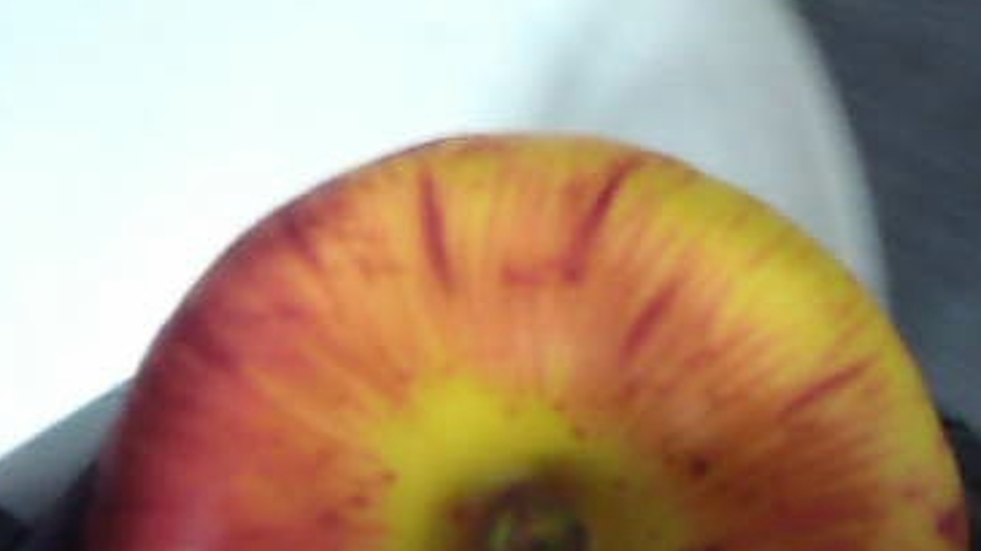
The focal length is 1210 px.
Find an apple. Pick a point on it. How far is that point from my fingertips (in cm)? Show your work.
Where the fingertips would meet: pixel (509, 382), depth ≈ 13.4 cm
Apple: pixel (522, 414), depth ≈ 8.6 cm
Forward = object depth - fingertip depth = 8.6 - 13.4 = -4.8 cm
Right of the fingertips ≈ 0.1 cm
Down from the fingertips ≈ -0.7 cm
Straight-line distance = √(forward² + right² + down²) = √((-4.8)² + 0.1² + (-0.7)²) = 4.9 cm
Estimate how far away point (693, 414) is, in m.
0.09
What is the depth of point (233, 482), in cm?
8.4
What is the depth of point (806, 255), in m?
0.09
